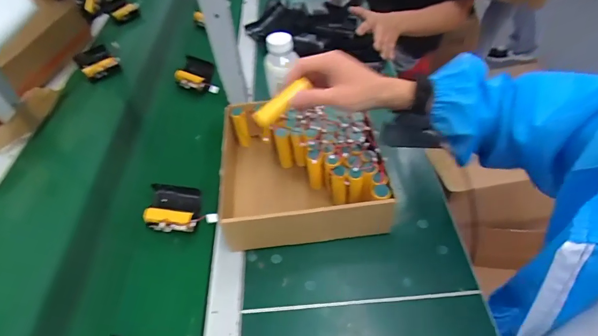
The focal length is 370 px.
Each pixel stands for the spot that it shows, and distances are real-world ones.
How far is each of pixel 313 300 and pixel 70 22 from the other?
37.86 inches

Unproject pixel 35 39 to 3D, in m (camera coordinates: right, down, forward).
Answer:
(-0.669, -0.327, 0.939)

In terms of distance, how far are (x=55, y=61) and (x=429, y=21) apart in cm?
99.2

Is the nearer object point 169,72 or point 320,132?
point 320,132

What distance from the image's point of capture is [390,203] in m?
0.469

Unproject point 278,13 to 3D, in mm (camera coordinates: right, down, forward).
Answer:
(-49, -374, 896)

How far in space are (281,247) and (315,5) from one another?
67.3 centimetres

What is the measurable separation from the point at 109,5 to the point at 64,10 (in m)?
0.212

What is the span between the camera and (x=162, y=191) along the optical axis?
56.2 centimetres

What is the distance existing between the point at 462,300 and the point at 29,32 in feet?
3.627

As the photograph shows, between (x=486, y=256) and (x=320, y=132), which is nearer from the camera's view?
(x=320, y=132)

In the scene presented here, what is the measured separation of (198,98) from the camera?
764 mm

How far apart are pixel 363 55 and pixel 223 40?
307 millimetres

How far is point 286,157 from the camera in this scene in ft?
1.953

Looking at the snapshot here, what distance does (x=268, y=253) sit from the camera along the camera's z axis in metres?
0.516

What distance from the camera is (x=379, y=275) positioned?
477 mm

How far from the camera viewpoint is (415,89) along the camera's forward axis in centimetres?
42.6

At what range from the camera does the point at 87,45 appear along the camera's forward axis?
104.8 cm

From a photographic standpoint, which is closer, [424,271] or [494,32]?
[424,271]

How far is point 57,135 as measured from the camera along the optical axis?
2.691 ft

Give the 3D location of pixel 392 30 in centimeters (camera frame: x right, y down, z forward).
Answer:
(22.0, -32.5, 87.1)

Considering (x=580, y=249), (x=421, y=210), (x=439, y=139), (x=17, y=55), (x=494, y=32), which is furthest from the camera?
(x=494, y=32)

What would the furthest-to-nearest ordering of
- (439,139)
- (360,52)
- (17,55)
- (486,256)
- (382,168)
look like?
1. (486,256)
2. (17,55)
3. (360,52)
4. (382,168)
5. (439,139)
